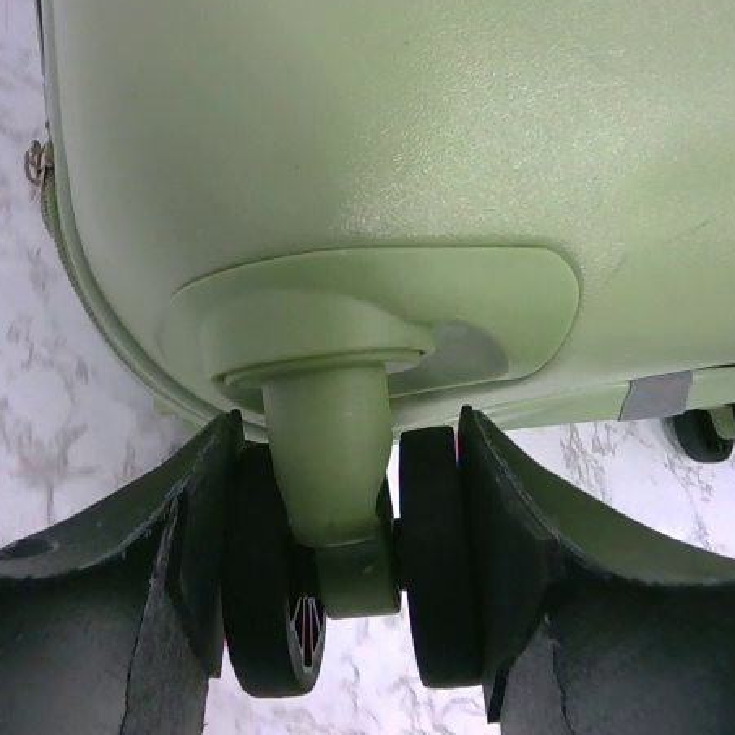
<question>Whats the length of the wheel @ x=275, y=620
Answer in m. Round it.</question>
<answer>0.05</answer>
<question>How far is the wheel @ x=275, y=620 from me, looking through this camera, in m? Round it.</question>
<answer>0.11</answer>
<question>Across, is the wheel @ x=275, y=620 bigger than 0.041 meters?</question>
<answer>no</answer>
